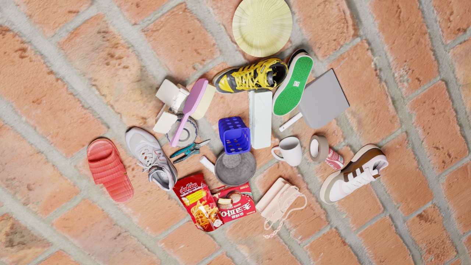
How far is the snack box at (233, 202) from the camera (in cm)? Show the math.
Edges: (216, 205), (252, 194)
Actual span: about 13.6 cm
Span in pixels = sqrt((252 - 216)^2 + (205 - 194)^2) = 38 px
Focal length: about 340 px
Depth = focal length * actual span / span in pixels = 340 * 13.6 / 38 = 121.7 cm
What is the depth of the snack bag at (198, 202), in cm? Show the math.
Edges: (186, 177), (209, 231)
Actual span: about 20.6 cm
Span in pixels = sqrt((209 - 186)^2 + (231 - 177)^2) = 59 px
Depth = focal length * actual span / span in pixels = 340 * 20.6 / 59 = 118.7 cm
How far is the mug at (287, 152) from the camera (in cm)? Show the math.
Edges: (270, 151), (302, 151)
Actual span: about 11.0 cm
Span in pixels = 302 - 270 = 32 px
Depth = focal length * actual span / span in pixels = 340 * 11.0 / 32 = 116.9 cm
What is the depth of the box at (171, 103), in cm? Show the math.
Edges: (178, 84), (156, 132)
Actual span: about 15.2 cm
Span in pixels = sqrt((178 - 156)^2 + (132 - 84)^2) = 53 px
Depth = focal length * actual span / span in pixels = 340 * 15.2 / 53 = 97.5 cm
